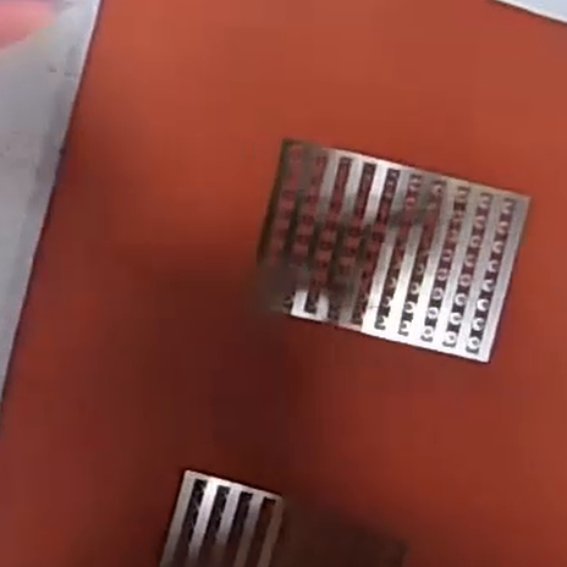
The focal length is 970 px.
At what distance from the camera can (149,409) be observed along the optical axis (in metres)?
0.341

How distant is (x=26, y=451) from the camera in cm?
33.7

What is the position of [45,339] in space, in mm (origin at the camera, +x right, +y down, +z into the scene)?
(-82, 20, 337)

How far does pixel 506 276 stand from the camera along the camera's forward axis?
0.336 m

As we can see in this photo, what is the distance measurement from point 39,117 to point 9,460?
0.118m

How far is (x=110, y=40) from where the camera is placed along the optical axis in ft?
1.140

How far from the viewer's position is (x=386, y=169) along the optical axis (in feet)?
1.110

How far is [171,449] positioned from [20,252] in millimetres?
86

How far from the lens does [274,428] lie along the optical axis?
13.53 inches

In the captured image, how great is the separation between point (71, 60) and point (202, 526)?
167 millimetres

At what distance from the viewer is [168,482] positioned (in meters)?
0.342

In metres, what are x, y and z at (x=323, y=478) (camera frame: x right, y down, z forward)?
(0.014, 0.070, 0.345)

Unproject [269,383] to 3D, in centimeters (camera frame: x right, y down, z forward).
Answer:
(-0.5, 3.6, 34.3)

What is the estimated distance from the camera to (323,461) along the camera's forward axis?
34.4cm

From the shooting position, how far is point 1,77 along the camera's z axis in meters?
0.347

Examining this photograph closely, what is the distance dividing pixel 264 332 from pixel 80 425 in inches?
2.86
